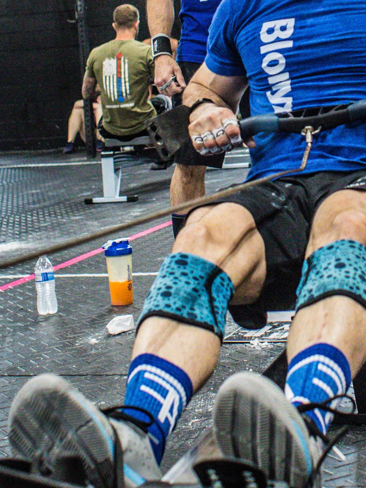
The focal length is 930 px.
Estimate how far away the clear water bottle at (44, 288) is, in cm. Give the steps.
Edge pixels: (42, 255), (48, 314)
True size ≈ 18.6 cm
Apparent size = √((48 - 42)² + (314 - 255)²) = 59 px
Distance from the camera = focal length × true size / apparent size = 930 × 18.6 / 59 = 293.2 cm
